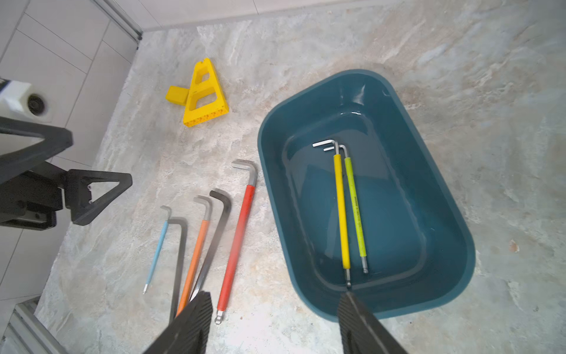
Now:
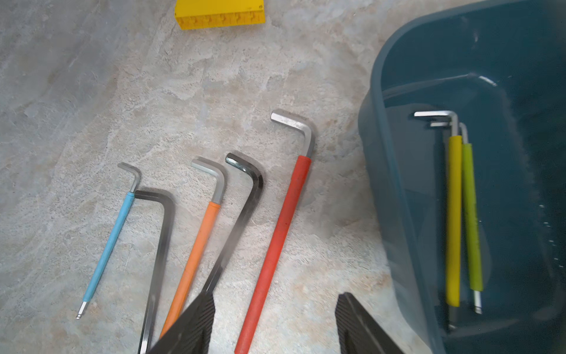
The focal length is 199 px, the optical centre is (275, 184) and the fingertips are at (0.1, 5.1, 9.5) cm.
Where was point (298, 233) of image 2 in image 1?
[251, 232]
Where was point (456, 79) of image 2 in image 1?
[335, 118]
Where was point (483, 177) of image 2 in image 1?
[362, 177]
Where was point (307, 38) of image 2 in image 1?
[251, 114]
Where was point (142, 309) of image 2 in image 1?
[172, 287]
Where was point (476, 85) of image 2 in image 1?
[353, 117]
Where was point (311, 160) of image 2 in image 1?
[255, 186]
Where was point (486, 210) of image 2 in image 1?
[367, 199]
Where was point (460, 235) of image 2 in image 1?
[345, 219]
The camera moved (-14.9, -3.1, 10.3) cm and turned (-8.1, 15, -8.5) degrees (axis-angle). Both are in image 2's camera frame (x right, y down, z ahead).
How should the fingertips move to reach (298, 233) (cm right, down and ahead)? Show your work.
In image 1: (251, 232)
Lens distortion: small
With the camera's turn undone = (251, 232) rotated by (8.1, -15, 8.5) degrees = (191, 197)
Parallax in x = 191 - 298 = -107 px
Pixels from centre = 191 - 275 = -84 px
Depth = (focal length · move right - pixels from centre · move ahead) / parallax = (199 · (-14.9) - (-84) · 10.3) / (-107) = (-2965.1 - (-865.2)) / (-107) = -2099.9 / (-107) = 19.6 cm
Right of the camera ≈ 2.2 cm
Down from the camera ≈ 4.5 cm
Offset = (right, down, depth) - fingertips = (2.2, 4.5, 19.6) - (0.1, 5.1, 9.5) = (2.1, -0.6, 10.1) cm
Is that point where the fingertips would close? no
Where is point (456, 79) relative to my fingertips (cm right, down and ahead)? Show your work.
In image 1: (335, 118)
Lens distortion: small
With the camera's turn undone = (335, 118) rotated by (8.1, -15, 8.5) degrees = (294, 95)
Parallax in x = 294 - 456 = -162 px
Pixels from centre = 294 - 275 = 19 px
Depth = (focal length · move right - pixels from centre · move ahead) / parallax = (199 · (-14.9) - 19 · 10.3) / (-162) = (-2965.1 - 195.7) / (-162) = -3160.8 / (-162) = 19.5 cm
Right of the camera ≈ 17.8 cm
Down from the camera ≈ -9.8 cm
Offset = (right, down, depth) - fingertips = (17.8, -9.8, 19.5) - (0.1, 5.1, 9.5) = (17.7, -14.9, 10.0) cm
Is that point where the fingertips would close? no
